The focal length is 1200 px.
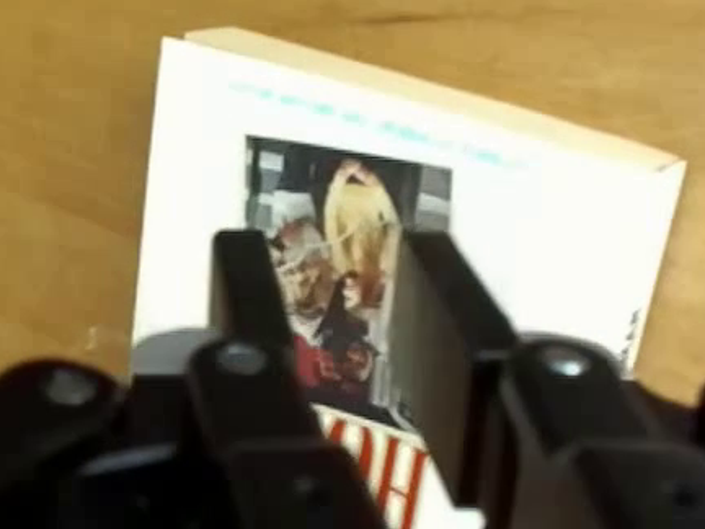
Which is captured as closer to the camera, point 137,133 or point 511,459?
point 511,459

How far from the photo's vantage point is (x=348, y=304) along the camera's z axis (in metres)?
0.25

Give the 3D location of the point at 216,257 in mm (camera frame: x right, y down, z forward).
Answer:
(-18, -1, 157)

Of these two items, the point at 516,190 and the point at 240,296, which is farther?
the point at 516,190

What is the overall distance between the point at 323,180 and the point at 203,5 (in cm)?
6.4

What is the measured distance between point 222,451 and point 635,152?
14.3 cm

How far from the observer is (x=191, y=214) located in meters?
0.26

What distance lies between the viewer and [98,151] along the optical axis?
0.31 meters

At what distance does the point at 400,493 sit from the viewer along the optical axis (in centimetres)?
25.8

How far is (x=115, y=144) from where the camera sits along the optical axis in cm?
30.7

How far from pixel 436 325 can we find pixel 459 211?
84 mm

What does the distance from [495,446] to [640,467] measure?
1.11 inches

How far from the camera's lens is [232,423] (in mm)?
115

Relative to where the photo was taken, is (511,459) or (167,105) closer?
(511,459)

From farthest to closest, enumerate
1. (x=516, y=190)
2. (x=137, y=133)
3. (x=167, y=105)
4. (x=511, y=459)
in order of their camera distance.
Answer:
1. (x=137, y=133)
2. (x=167, y=105)
3. (x=516, y=190)
4. (x=511, y=459)

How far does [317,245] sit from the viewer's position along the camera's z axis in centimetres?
25.0

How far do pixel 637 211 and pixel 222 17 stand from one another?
0.11 metres

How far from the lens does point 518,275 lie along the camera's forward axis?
0.763 feet

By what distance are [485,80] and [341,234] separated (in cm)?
4.2

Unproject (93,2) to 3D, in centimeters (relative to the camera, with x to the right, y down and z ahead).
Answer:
(-6.6, -6.8, 30.0)

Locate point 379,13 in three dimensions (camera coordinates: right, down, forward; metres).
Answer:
(0.005, -0.053, 0.256)

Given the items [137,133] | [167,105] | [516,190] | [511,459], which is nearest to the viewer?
[511,459]

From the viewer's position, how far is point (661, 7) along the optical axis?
226mm
